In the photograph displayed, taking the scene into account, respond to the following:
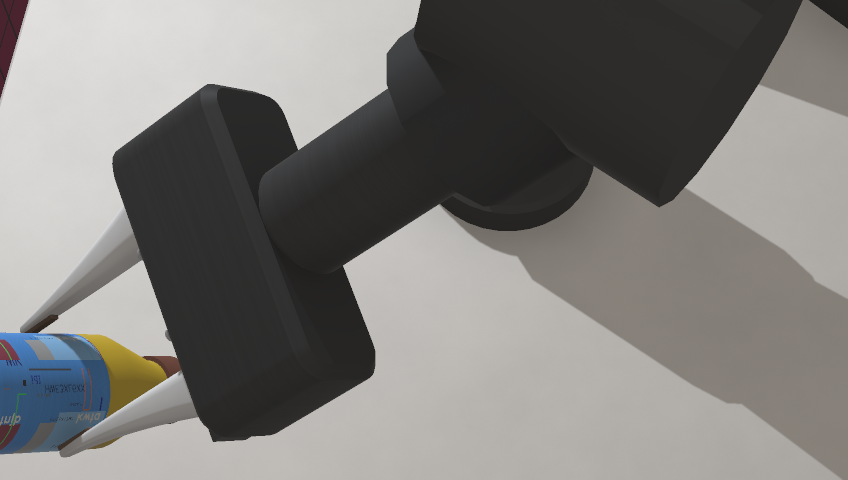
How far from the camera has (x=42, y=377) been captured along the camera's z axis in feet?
2.366

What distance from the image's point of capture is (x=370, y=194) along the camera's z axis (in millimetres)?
641

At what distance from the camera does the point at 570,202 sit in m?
1.185

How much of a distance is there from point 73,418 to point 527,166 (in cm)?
23.2

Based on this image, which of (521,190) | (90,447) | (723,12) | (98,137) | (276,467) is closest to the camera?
(723,12)

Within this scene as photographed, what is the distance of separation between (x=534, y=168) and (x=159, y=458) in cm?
57.1

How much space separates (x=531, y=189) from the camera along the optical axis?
45.88 inches

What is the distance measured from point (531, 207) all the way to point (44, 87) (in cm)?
33.8

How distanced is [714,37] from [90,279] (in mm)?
291

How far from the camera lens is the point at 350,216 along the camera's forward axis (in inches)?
25.52

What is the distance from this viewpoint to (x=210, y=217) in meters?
0.674

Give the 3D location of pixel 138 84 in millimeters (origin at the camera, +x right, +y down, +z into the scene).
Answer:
(-191, -104, 1233)

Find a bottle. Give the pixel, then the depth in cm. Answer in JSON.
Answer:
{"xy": [67, 386], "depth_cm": 73.1}

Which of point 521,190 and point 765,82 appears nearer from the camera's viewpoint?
point 521,190

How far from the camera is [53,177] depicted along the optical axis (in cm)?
120.5

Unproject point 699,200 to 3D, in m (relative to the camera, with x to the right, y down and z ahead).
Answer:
(0.179, -0.026, 1.202)

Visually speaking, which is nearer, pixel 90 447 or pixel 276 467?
pixel 90 447

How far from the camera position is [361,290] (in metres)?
1.175
